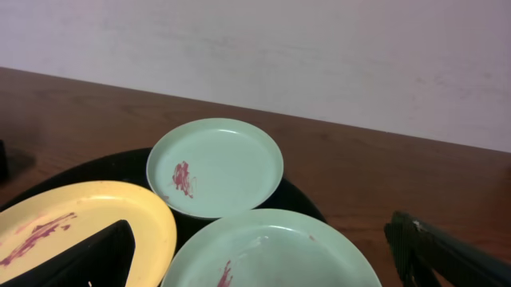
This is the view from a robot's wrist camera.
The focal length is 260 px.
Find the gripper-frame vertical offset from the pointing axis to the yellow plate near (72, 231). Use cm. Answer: In the tool frame, the vertical correction needed to align with the yellow plate near (72, 231) is 12.6 cm down.
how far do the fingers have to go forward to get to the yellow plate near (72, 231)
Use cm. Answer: 13.3 cm from the fingertips.
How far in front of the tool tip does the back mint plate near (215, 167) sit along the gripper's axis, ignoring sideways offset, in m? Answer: Approximately 0.254 m.
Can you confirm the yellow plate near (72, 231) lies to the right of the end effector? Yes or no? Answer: no
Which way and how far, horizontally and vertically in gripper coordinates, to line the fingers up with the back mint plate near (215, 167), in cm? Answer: The gripper should go 5.5 cm left and 11.7 cm down.
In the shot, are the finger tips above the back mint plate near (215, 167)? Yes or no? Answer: No.
